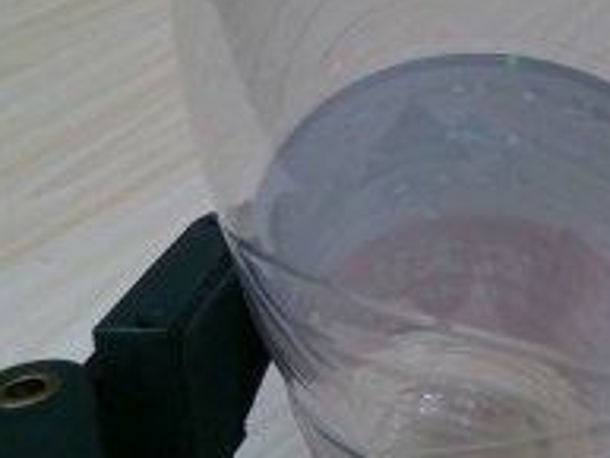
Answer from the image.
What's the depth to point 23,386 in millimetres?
74
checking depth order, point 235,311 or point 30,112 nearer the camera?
point 235,311
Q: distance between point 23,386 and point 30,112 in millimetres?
225
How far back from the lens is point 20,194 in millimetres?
257
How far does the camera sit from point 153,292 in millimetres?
80
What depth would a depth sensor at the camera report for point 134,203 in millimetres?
249
